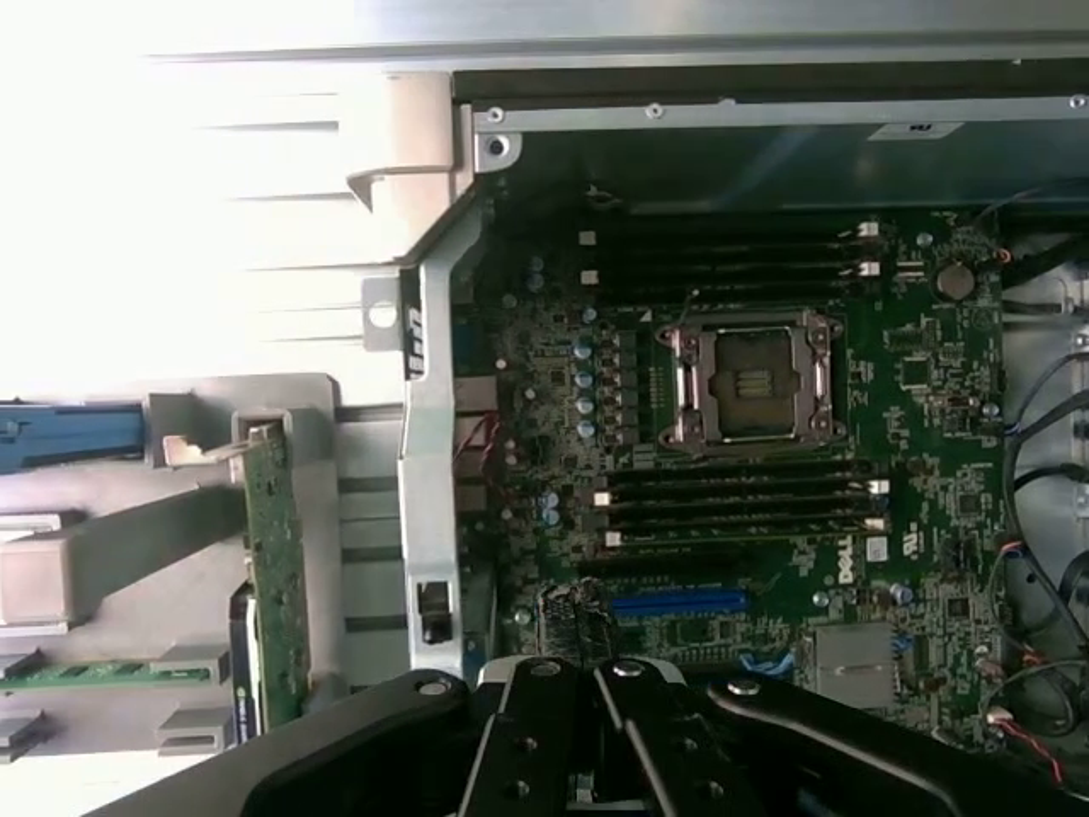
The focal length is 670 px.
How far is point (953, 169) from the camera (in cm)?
30.0
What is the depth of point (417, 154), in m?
0.204
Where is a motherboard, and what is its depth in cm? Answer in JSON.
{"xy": [732, 421], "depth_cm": 36.0}
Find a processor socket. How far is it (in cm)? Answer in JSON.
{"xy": [754, 370], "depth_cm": 36.0}
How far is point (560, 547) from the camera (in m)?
0.362
